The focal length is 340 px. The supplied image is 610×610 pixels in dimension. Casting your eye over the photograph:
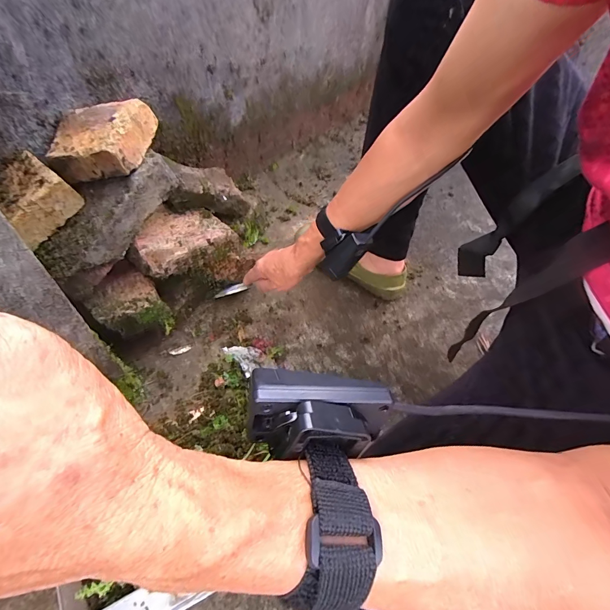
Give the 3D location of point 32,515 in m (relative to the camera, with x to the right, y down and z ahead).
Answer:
(-0.072, 0.055, 0.090)

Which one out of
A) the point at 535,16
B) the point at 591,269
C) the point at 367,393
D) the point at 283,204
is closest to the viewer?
the point at 367,393

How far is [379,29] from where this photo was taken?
1.014m

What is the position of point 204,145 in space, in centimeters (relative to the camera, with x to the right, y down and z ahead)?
(-21.2, -33.6, 72.3)

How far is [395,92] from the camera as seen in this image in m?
0.419

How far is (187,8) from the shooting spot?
552 mm

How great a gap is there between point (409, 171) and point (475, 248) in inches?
5.04

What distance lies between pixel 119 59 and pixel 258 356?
487 mm

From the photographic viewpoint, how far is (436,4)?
0.370 meters

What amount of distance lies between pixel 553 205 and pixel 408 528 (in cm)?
32.7

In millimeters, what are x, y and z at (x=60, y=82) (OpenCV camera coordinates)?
(-329, -300, 463)

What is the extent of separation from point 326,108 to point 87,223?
0.821m

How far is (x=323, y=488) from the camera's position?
0.130 metres

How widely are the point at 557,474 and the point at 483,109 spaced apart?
0.859 feet

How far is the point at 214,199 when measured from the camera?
0.600 m

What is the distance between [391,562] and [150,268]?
0.464 m

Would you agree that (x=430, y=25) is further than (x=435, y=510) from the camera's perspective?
Yes

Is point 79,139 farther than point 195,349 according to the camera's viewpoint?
No

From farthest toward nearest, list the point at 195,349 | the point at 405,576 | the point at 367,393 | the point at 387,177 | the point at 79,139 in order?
the point at 195,349, the point at 79,139, the point at 387,177, the point at 367,393, the point at 405,576

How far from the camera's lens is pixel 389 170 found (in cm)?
35.9

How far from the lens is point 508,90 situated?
256mm

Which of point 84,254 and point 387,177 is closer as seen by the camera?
point 387,177

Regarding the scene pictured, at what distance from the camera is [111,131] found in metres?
0.419
